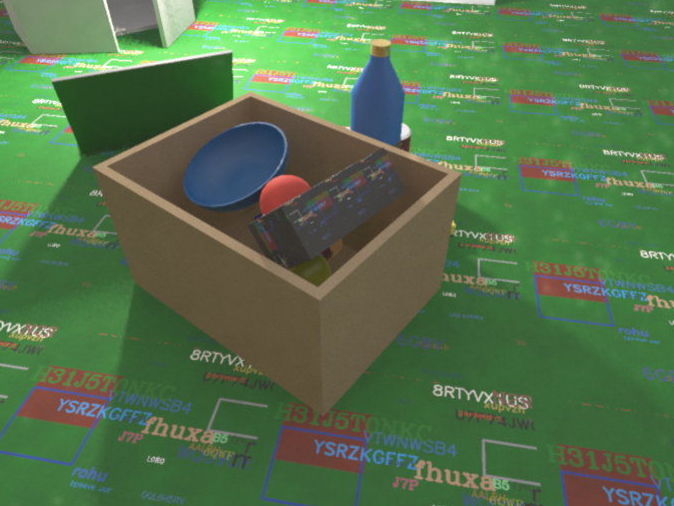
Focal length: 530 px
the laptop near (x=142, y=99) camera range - 108.8 cm
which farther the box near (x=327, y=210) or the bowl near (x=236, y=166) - the bowl
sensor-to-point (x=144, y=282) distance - 83.5 cm
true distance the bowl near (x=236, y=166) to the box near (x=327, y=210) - 29.3 cm
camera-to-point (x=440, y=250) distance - 77.6 cm
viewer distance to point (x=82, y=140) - 111.8 cm
